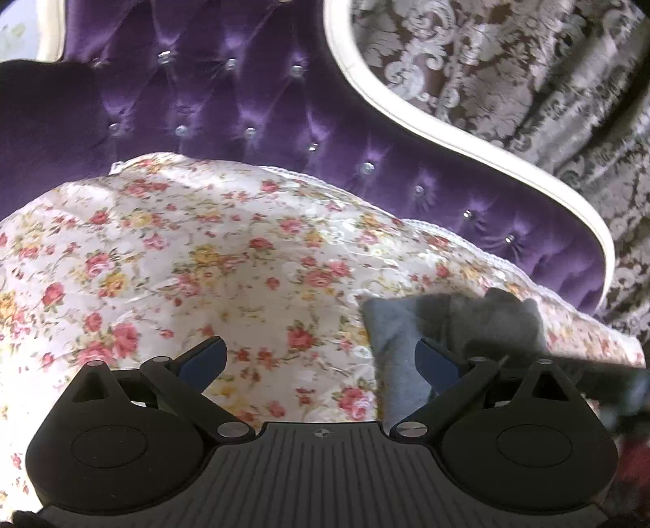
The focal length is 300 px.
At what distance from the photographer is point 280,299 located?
25.2 centimetres

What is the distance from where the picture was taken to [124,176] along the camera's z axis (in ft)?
1.030

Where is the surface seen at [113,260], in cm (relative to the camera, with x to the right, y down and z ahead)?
(-17.7, -0.9, 21.4)

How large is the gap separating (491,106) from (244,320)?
1.566 feet

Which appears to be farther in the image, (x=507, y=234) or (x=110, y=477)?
(x=507, y=234)

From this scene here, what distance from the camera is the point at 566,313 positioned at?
1.350ft

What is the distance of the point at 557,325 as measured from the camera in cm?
38.4

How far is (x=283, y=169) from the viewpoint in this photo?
42.8 cm

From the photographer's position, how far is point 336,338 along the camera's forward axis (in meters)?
0.243

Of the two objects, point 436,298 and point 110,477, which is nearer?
point 110,477

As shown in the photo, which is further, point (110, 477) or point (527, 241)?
point (527, 241)

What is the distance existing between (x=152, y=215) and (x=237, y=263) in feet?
0.348

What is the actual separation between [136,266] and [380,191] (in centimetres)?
35.8

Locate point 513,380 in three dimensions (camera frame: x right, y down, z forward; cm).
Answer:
(6.2, 3.5, 7.9)

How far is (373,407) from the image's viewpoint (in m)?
0.206

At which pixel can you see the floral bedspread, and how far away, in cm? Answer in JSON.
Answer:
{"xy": [202, 263], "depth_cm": 24.9}

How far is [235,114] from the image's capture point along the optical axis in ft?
1.245

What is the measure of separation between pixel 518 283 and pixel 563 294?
201 mm
